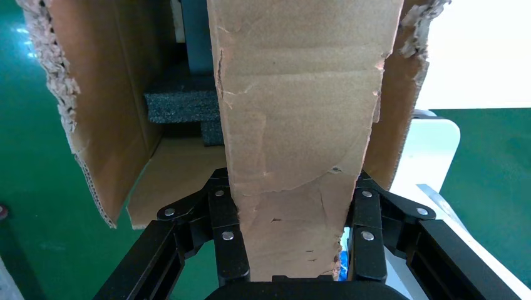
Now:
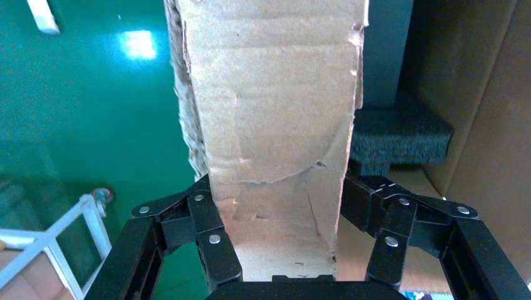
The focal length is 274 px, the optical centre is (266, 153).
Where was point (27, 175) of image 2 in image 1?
out of view
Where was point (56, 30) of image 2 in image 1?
out of view
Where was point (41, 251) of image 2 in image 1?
out of view
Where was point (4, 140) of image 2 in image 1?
out of view
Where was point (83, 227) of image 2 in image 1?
out of view
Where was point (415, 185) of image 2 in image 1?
hidden
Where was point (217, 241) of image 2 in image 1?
on the gripper
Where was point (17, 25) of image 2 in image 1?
out of view
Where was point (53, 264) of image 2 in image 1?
out of view
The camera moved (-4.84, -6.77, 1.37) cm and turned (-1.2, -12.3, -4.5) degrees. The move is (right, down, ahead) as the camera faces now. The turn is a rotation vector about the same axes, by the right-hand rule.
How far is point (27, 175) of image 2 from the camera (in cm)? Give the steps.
Match in image 1: out of view, so can't triangulate
Estimated depth ≈ 135.7 cm
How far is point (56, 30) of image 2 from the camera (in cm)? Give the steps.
Match in image 1: out of view, so can't triangulate
Estimated depth ≈ 97.1 cm
